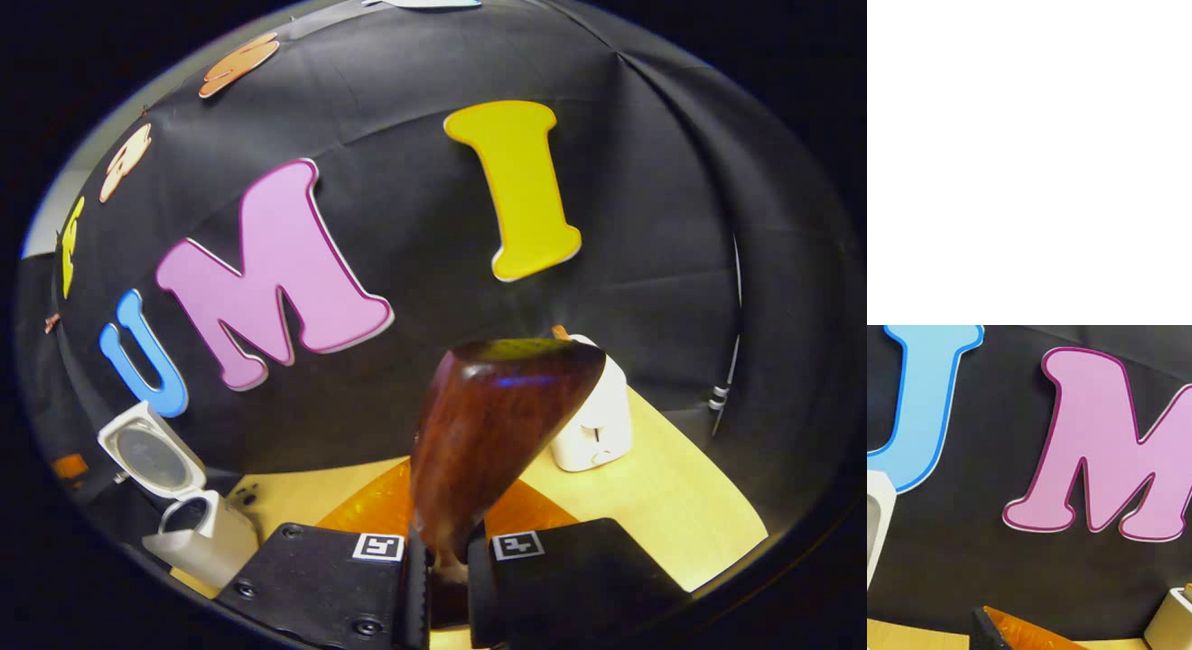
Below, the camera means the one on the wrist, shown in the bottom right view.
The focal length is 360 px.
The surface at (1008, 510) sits 522 mm from the camera.
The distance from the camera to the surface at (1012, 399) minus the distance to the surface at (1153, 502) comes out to -124 mm.
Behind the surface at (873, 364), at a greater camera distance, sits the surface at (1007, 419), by 76 mm.
